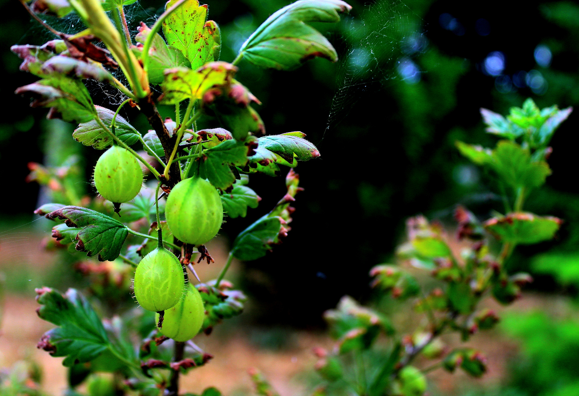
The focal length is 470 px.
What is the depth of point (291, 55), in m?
0.13
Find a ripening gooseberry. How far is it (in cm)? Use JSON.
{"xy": [194, 211], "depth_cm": 12.4}
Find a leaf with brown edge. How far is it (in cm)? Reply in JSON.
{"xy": [94, 231], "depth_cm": 14.7}
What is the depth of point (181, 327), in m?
0.14
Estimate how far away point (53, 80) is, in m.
0.12
